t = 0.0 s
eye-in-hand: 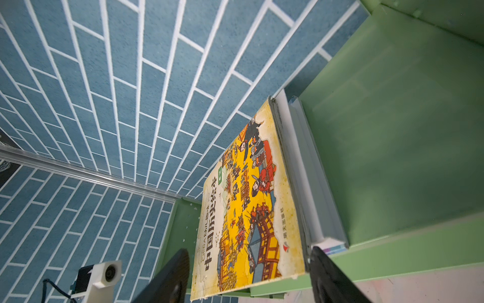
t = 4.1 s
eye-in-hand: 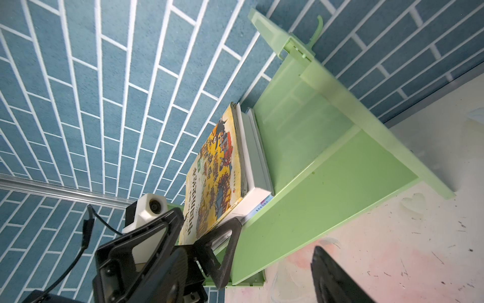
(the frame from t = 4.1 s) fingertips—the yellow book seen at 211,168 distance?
~8.5 in.
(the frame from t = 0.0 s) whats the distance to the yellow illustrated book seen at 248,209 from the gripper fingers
~3.8 in.
